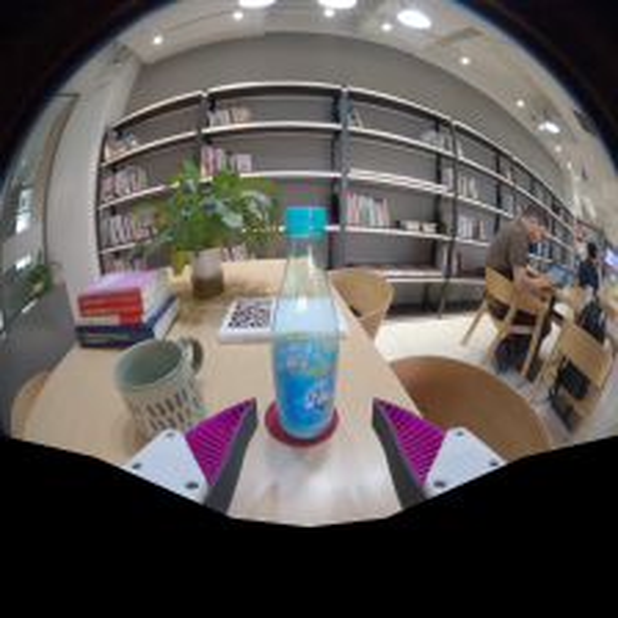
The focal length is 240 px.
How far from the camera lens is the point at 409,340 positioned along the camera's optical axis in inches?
71.72

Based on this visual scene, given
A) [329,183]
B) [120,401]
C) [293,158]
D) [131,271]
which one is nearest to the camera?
[120,401]

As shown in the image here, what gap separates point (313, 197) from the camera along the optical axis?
1.89 meters

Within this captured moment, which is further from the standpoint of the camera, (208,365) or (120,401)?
(208,365)

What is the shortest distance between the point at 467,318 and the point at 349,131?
2.14 metres

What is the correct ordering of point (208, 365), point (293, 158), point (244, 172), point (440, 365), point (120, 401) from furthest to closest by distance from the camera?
point (293, 158)
point (244, 172)
point (440, 365)
point (208, 365)
point (120, 401)

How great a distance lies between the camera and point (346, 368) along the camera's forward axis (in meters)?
0.36

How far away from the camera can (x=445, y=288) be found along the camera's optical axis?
2.06 metres

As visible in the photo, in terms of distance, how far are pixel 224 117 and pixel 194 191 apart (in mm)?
1488

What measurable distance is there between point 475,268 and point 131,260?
147.95 inches

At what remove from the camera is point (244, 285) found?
0.71m

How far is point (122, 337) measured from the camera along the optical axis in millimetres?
360

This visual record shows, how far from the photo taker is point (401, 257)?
7.402ft

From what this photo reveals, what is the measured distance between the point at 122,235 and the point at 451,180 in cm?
305.9

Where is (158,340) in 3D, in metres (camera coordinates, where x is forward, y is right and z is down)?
(0.249, -0.183, 0.039)

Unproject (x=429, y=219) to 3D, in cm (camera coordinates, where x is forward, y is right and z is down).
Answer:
(209.1, 119.2, -89.1)

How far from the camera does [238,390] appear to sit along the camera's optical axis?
12.22 inches

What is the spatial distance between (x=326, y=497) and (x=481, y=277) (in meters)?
2.88

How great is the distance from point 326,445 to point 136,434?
23.5 centimetres

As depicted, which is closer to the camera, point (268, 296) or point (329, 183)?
point (268, 296)

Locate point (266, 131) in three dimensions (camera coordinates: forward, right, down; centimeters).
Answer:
(149.7, -34.5, -139.8)

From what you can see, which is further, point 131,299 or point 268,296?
point 268,296

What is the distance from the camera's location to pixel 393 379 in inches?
13.21
